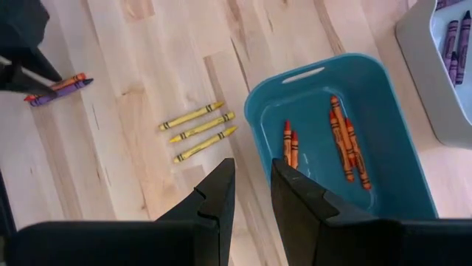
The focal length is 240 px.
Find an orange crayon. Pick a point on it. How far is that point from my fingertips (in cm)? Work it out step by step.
Where the fingertips would meet: at (257, 172), depth ~ 10.9 cm
Orange crayon: at (333, 120), depth ~ 30.0 cm
Forward = object depth - fingertip depth = 30.0 - 10.9 = 19.1 cm
Right of the fingertips ~ 11.5 cm
Down from the fingertips ~ -3.2 cm
Total distance = sqrt(forward**2 + right**2 + down**2) = sqrt(19.1**2 + 11.5**2 + (-3.2)**2) = 22.5 cm
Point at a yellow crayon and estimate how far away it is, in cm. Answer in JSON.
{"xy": [223, 134], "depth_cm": 31.3}
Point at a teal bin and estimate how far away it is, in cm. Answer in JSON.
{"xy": [290, 97], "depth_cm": 30.3}
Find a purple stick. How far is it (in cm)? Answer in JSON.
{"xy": [68, 89], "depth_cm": 32.7}
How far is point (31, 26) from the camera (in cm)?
21.8
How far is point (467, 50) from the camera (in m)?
0.30
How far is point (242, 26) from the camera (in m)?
0.32
